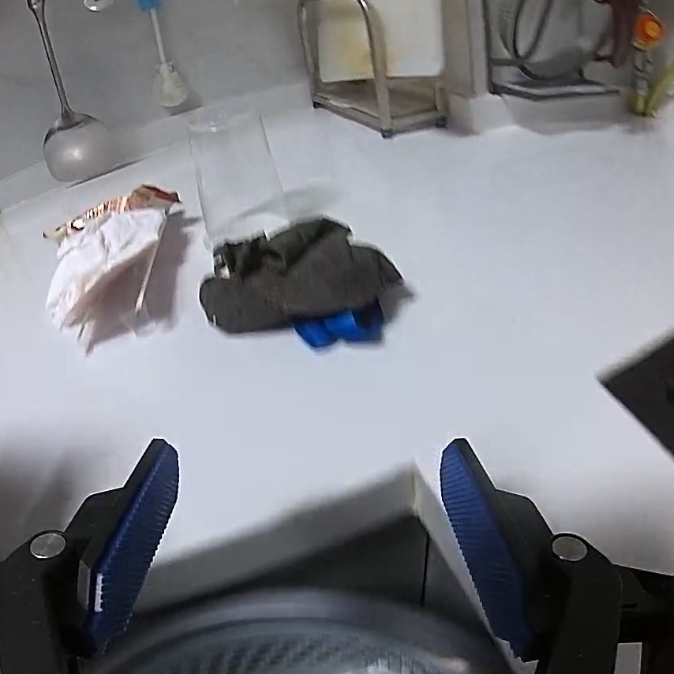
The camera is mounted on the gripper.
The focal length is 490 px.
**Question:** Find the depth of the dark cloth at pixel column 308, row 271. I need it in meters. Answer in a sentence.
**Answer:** The dark cloth at pixel column 308, row 271 has a depth from the camera of 0.231 meters.

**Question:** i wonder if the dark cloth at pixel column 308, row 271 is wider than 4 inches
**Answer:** No.

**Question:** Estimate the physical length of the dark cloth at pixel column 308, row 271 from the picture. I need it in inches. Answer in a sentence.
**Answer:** The estimated length of the dark cloth at pixel column 308, row 271 is 4.0 inches.

